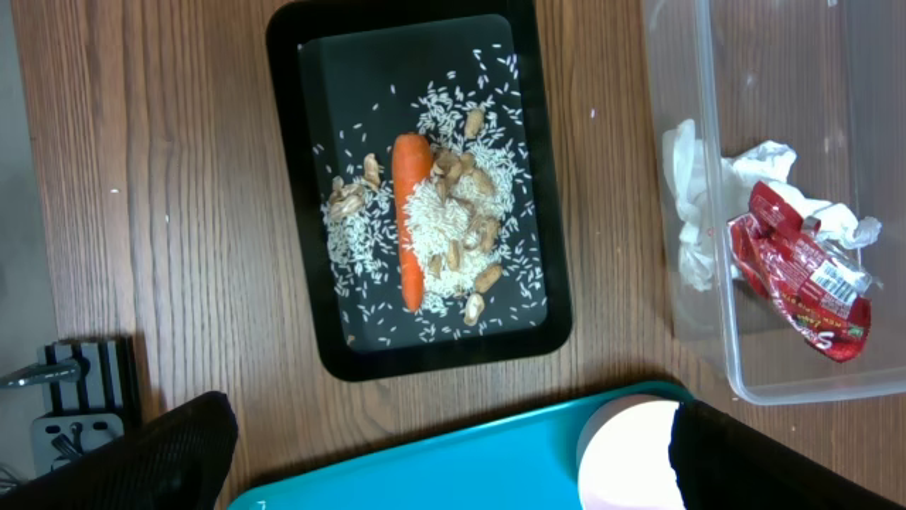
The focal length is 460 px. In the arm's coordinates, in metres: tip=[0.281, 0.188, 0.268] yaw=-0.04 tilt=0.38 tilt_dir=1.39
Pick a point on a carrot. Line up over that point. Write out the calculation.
Carrot: pixel (414, 162)
Going straight down, the gripper lands at: (434, 273)
Error right in the image ≈ -0.015 m
Error up in the image ≈ 0.081 m
Image right, in the arm's axes = (cos(yaw), sin(yaw)) = (cos(-0.04), sin(-0.04)) = (0.999, -0.040)
Image up, in the arm's axes = (-sin(yaw), cos(yaw)) = (0.040, 0.999)
Move = error right * image right + error up * image up = -0.015 * (0.999, -0.040) + 0.081 * (0.040, 0.999) = (-0.012, 0.082) m
Target = tip + move = (0.281, 0.188) + (-0.012, 0.082) = (0.269, 0.270) m
Distance to move = sqrt((-0.012)^2 + 0.082^2) = 0.083 m
Lined up before the move (within 0.02 m)? 0.083 >= 0.02, so no
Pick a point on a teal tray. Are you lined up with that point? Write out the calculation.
Teal tray: pixel (499, 465)
Going straight down, the gripper lands at: (434, 273)
Error right in the image ≈ 0.056 m
Error up in the image ≈ -0.162 m
Image right, in the arm's axes = (cos(yaw), sin(yaw)) = (cos(-0.04), sin(-0.04)) = (0.999, -0.040)
Image up, in the arm's axes = (-sin(yaw), cos(yaw)) = (0.040, 0.999)
Move = error right * image right + error up * image up = 0.056 * (0.999, -0.040) + (-0.162) * (0.040, 0.999) = (0.049, -0.164) m
Target = tip + move = (0.281, 0.188) + (0.049, -0.164) = (0.330, 0.024) m
Distance to move = sqrt(0.049^2 + (-0.164)^2) = 0.171 m
Lined up (within 0.02 m)? 0.171 >= 0.02, so no
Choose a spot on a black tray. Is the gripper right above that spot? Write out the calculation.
Black tray: pixel (313, 20)
Going straight down, the gripper lands at: (434, 273)
Error right in the image ≈ -0.093 m
Error up in the image ≈ 0.189 m
Image right, in the arm's axes = (cos(yaw), sin(yaw)) = (cos(-0.04), sin(-0.04)) = (0.999, -0.040)
Image up, in the arm's axes = (-sin(yaw), cos(yaw)) = (0.040, 0.999)
Move = error right * image right + error up * image up = -0.093 * (0.999, -0.040) + 0.189 * (0.040, 0.999) = (-0.085, 0.193) m
Target = tip + move = (0.281, 0.188) + (-0.085, 0.193) = (0.196, 0.381) m
Distance to move = sqrt((-0.085)^2 + 0.193^2) = 0.211 m
Lined up (within 0.02 m)? 0.211 >= 0.02, so no
